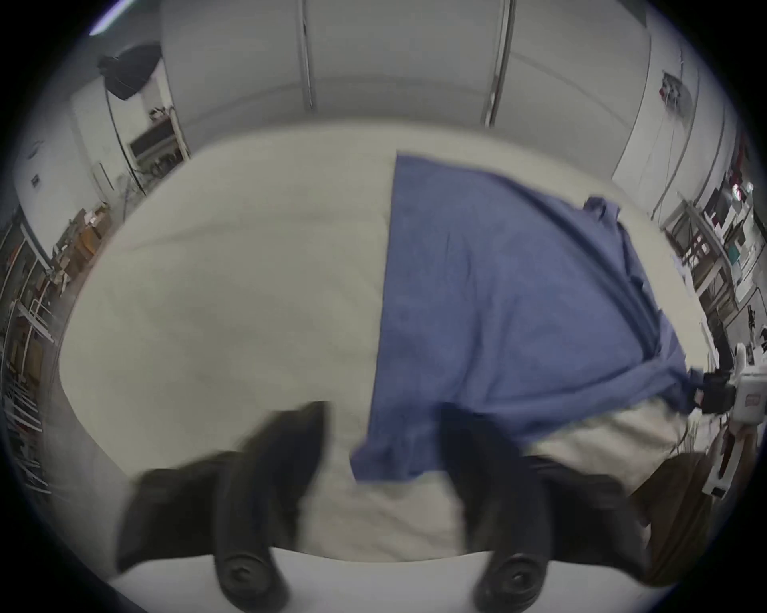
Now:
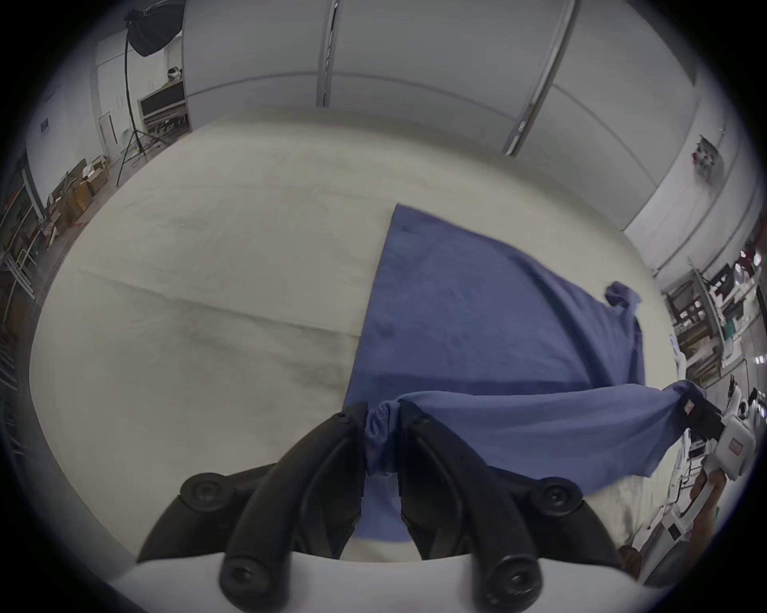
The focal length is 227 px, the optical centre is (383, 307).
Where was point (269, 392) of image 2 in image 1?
[338, 248]
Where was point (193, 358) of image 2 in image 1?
[271, 246]
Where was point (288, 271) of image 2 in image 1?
[336, 195]
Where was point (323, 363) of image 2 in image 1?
[373, 229]
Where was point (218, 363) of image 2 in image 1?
[294, 243]
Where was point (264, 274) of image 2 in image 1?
[319, 198]
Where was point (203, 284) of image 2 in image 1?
[272, 211]
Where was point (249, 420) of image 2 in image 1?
[323, 267]
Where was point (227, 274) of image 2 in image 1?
[290, 203]
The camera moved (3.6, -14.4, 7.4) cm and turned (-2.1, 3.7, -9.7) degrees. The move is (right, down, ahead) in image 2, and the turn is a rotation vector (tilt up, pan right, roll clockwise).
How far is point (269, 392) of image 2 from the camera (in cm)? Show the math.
Match in image 1: (338, 248)
Lens distortion: too large to triangulate
Estimated depth ~ 15.3 cm
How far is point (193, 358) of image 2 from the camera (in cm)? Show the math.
Match in image 1: (271, 246)
Lens distortion: too large to triangulate
Estimated depth ~ 15.0 cm
